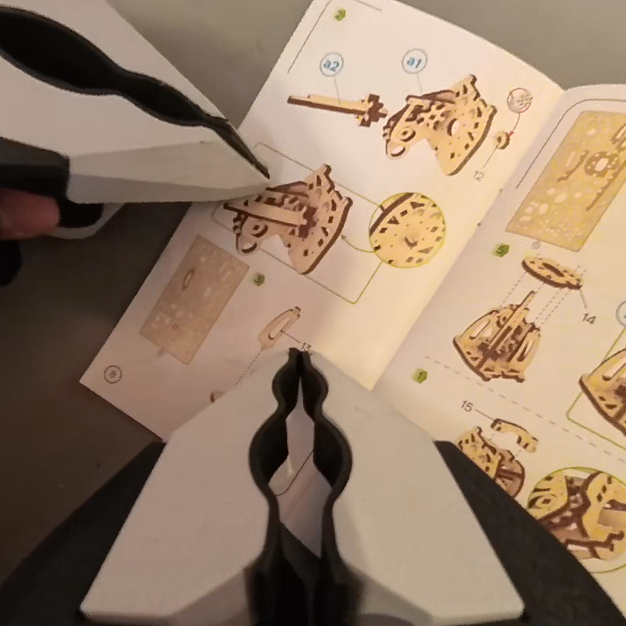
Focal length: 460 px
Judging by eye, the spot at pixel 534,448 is 124 mm from the camera.
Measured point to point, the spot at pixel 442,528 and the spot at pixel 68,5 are 154 mm apart.
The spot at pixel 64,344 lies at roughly 169 mm from the camera.
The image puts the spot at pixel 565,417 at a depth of 123 mm.
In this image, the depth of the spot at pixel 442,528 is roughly 71 mm.
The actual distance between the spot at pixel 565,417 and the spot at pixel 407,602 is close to 86 mm.
